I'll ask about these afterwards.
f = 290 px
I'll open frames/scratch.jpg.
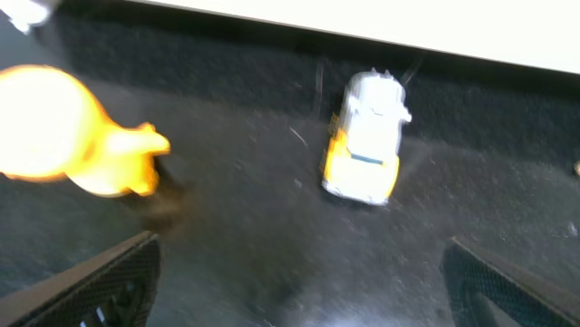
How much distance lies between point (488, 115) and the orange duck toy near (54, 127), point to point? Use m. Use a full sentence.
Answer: Between point (488, 115) and the orange duck toy near (54, 127), the distance is 0.405 meters.
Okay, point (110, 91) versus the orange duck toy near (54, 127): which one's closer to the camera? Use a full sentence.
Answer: In the depth comparison of point (110, 91) and the orange duck toy near (54, 127), the closer one is the orange duck toy near (54, 127).
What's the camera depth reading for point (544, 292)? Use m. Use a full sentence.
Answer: Along the camera's viewing axis, point (544, 292) is 0.062 meters out.
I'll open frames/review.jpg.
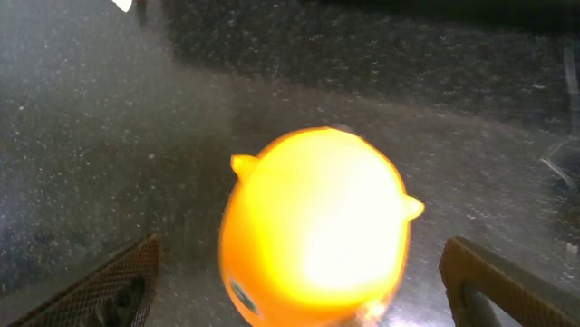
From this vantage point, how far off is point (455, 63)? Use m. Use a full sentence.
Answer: The distance between the camera and point (455, 63) comes out to 0.237 meters.
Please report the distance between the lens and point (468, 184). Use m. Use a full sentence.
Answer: The distance between the camera and point (468, 184) comes out to 0.208 meters.
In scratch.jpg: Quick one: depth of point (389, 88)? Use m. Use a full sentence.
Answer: The estimated depth of point (389, 88) from the camera is 0.253 meters.
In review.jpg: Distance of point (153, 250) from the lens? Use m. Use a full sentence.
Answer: Point (153, 250) lies at roughly 0.098 meters from the camera.
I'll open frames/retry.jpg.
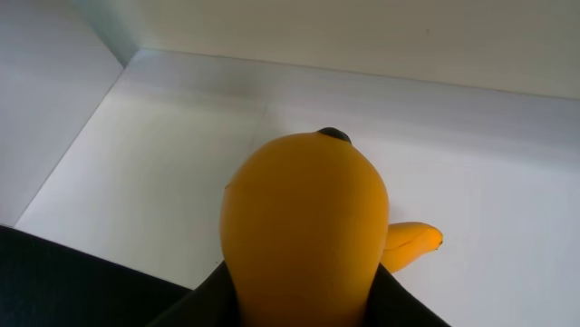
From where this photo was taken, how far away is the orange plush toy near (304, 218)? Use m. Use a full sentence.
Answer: The depth of the orange plush toy near (304, 218) is 0.073 meters.
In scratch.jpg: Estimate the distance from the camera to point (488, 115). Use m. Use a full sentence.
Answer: The z-distance from the camera to point (488, 115) is 0.331 meters.
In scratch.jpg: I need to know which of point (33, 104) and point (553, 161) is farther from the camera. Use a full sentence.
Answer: Comparing point (33, 104) with point (553, 161), the object at greater depth is point (553, 161).
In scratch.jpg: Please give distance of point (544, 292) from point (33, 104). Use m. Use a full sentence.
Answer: Point (544, 292) and point (33, 104) sit about 0.241 meters from each other.
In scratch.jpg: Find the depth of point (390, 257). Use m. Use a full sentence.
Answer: From the lens, point (390, 257) is about 0.264 meters away.
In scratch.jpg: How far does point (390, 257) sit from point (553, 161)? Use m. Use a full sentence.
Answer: A straight line from point (553, 161) to point (390, 257) would be 0.213 meters long.
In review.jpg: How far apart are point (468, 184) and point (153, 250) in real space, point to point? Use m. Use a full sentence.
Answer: The 3D distance between point (468, 184) and point (153, 250) comes to 0.208 meters.
